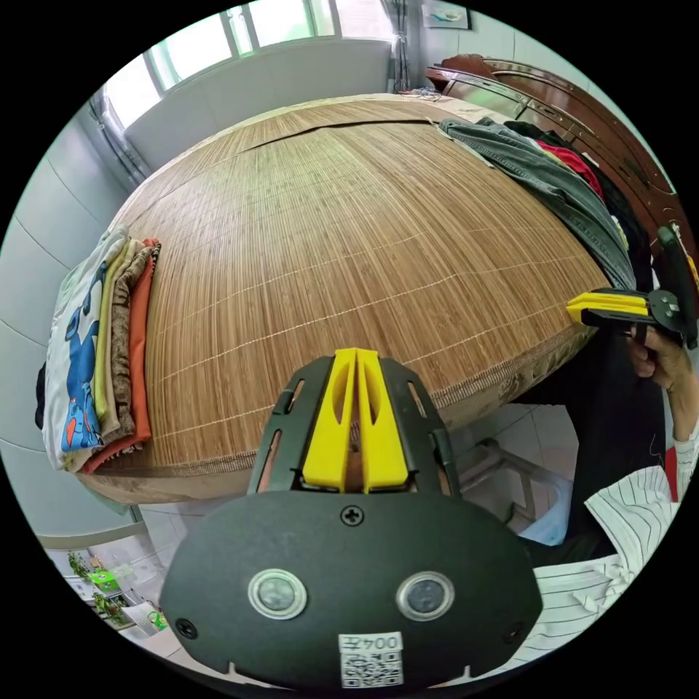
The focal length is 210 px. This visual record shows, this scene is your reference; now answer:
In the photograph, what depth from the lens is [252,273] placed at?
23.8 cm

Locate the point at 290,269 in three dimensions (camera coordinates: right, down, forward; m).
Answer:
(-0.075, -0.106, 0.234)

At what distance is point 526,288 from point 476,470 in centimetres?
60.2

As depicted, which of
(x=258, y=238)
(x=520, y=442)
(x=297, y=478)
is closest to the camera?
(x=297, y=478)

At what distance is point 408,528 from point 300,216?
355 millimetres

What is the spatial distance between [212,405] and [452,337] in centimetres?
26.5

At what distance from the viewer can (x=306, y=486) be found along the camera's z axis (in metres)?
0.061

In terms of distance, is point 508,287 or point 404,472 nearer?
point 404,472

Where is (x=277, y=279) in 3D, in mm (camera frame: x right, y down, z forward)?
(-91, -93, 232)

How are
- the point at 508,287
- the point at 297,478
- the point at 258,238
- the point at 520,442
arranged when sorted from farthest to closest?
the point at 520,442 > the point at 258,238 > the point at 508,287 > the point at 297,478

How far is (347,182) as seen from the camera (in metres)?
0.288

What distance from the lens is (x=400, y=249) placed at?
23.2 centimetres

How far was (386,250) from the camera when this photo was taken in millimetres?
234

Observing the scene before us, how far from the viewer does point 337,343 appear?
203 mm

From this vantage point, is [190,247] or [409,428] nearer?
[409,428]

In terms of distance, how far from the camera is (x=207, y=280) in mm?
244

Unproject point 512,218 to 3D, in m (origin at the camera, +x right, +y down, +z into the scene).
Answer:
(0.289, -0.243, 0.245)

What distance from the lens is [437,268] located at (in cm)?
21.7

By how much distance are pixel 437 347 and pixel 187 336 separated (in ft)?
0.992

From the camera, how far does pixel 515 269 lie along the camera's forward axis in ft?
0.700

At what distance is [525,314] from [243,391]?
0.336 metres

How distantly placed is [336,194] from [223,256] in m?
0.210

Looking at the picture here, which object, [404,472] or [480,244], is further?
[480,244]
